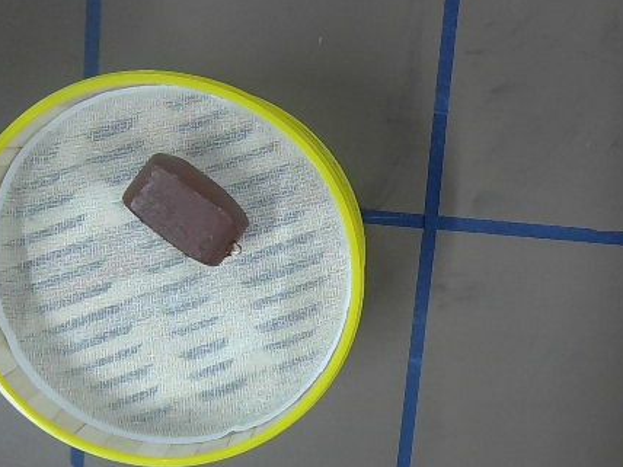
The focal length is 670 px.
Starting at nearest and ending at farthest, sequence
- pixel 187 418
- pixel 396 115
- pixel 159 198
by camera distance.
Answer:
pixel 159 198, pixel 187 418, pixel 396 115

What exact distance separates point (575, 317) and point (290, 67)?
0.895 feet

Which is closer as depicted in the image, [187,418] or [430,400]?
[187,418]

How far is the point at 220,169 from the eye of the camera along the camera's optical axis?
0.398 metres

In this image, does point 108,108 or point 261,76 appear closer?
point 108,108

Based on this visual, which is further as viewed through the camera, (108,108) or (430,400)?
(430,400)

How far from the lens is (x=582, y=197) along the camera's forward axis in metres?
0.466

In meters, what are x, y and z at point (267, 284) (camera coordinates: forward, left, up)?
(0.403, 0.026, -0.030)

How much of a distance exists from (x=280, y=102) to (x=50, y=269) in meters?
0.184

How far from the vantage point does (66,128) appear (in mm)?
395

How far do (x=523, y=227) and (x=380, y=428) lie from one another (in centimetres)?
18.3

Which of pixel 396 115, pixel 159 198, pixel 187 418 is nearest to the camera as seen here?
pixel 159 198

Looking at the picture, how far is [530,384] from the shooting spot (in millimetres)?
487

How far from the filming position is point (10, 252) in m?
0.409

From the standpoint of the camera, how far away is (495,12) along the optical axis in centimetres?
45.5

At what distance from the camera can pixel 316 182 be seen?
0.389 m

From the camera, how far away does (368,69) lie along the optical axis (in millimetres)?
467

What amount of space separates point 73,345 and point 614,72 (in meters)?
0.398

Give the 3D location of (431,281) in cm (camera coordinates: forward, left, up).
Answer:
(48.2, -8.7, -3.5)

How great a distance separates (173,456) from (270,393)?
0.209ft

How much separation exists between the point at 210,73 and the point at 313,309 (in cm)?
18.7

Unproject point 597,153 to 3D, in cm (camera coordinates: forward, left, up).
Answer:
(46.2, -20.2, 5.7)

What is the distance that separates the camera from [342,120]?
472mm
